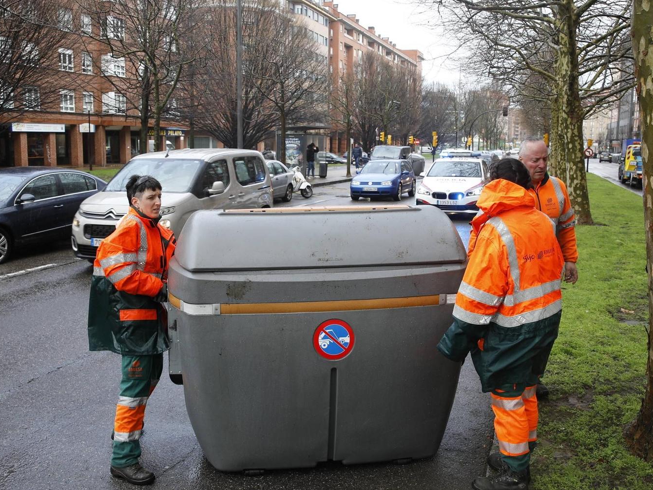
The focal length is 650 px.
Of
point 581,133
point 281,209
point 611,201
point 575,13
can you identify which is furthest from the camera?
point 611,201

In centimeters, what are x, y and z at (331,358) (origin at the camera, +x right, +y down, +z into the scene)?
(3, 59, 339)

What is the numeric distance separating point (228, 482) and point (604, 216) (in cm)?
1610

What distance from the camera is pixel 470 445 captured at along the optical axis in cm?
424

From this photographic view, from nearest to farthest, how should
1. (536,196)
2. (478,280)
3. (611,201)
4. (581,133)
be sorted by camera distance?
(478,280) → (536,196) → (581,133) → (611,201)

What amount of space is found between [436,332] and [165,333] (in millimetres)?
1573

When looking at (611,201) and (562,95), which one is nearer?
(562,95)

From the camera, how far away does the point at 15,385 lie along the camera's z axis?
5.27 m

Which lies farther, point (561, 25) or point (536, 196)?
point (561, 25)

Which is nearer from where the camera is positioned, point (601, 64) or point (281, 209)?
point (281, 209)

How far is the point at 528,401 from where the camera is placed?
137 inches

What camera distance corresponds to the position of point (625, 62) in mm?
26536

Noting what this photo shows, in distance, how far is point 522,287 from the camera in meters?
3.25

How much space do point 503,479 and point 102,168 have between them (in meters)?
43.1

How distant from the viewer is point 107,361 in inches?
231

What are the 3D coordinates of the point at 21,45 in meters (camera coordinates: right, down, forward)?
(-9.91, -6.48, 20.93)

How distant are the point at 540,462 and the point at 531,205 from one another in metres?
1.50

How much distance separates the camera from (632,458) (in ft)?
12.0

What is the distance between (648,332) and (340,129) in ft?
207

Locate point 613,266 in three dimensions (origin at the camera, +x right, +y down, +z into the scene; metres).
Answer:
(4.36, 0.32, 10.02)

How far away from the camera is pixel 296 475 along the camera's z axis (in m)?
3.76

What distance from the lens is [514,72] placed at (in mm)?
22778

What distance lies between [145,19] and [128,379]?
22708 mm
